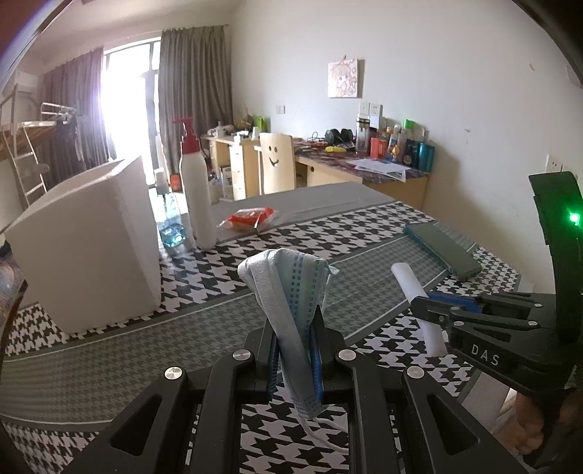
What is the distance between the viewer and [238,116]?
9.393 ft

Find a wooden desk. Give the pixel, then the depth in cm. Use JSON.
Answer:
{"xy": [364, 176], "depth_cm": 72.2}

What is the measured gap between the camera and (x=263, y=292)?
0.098 meters

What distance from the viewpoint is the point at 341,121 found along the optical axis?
4.516 ft

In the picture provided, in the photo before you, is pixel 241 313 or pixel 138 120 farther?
pixel 138 120

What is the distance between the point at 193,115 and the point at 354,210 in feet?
11.608

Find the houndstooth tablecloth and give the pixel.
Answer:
(109, 357)

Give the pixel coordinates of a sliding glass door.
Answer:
(127,101)

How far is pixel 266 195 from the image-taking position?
51.8 centimetres

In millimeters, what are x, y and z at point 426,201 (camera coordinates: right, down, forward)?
(730, -289, 1055)

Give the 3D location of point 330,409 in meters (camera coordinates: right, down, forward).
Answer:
(0.030, 0.124, 0.146)

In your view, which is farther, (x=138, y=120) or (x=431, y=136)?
(x=138, y=120)

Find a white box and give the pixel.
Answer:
[91, 240]

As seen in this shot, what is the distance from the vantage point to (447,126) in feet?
2.571

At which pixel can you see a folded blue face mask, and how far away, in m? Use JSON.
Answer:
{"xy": [292, 291], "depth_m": 0.102}

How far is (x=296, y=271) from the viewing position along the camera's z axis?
103 millimetres

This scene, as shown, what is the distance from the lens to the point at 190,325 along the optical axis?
0.213m

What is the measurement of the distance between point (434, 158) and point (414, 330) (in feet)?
3.605

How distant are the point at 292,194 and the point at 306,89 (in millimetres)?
1612

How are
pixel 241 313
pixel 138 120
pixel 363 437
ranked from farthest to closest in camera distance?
pixel 138 120, pixel 241 313, pixel 363 437

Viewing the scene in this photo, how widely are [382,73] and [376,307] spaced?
1401 millimetres

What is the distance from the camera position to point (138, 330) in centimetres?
19.6
